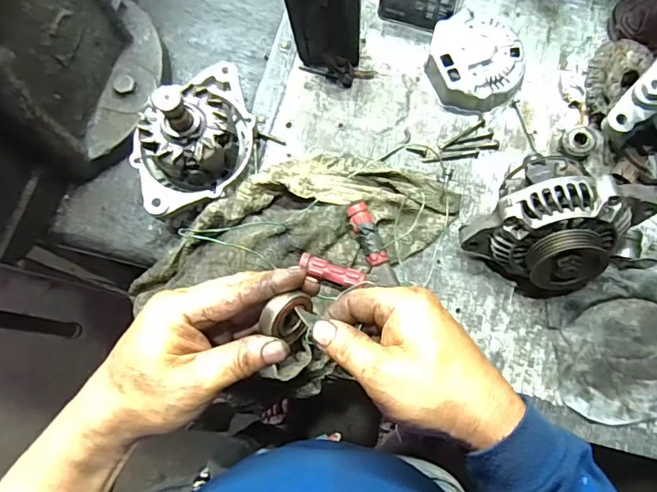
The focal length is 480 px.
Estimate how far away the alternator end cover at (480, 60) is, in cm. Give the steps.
Endpoints: (469, 10), (469, 113)
Real size ≈ 11.9 cm
Size in pixels = 113 − 10 = 103 px
Distance from the camera = focal length × real size ÷ size in pixels = 480 × 11.9 ÷ 103 = 55.5 cm
